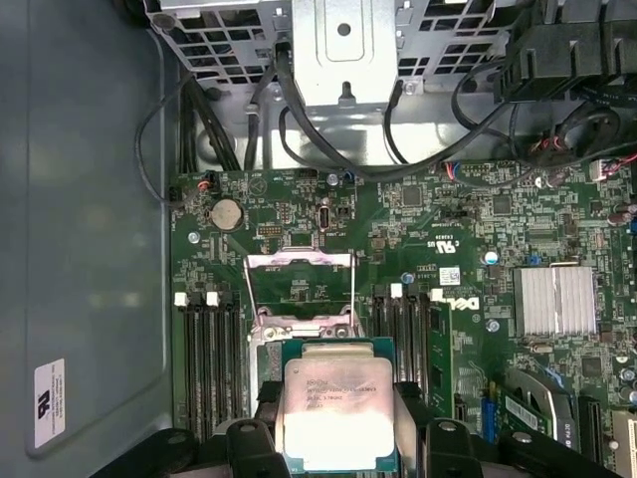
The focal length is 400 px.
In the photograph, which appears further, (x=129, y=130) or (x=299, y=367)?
(x=129, y=130)

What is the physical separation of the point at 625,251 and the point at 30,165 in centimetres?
32.6

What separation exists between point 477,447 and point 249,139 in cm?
23.5

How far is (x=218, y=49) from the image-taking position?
0.23 meters

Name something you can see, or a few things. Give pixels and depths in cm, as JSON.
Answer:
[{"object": "cpu", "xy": [338, 408], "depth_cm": 14.7}]

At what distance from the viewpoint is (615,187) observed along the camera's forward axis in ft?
0.83

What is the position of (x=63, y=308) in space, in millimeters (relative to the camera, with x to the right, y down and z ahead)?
(-106, 27, 164)

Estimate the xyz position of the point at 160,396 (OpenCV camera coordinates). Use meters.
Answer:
(-0.098, 0.097, 0.248)

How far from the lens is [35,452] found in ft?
0.48

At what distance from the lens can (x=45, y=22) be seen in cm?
15.9

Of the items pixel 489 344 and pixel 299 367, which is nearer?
pixel 299 367

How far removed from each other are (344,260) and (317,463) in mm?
127

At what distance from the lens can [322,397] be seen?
0.487 feet

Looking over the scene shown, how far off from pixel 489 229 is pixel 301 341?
160mm

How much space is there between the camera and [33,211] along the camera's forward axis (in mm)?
149

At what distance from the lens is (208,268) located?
26.4 cm

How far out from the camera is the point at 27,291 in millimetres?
145

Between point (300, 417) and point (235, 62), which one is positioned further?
point (235, 62)
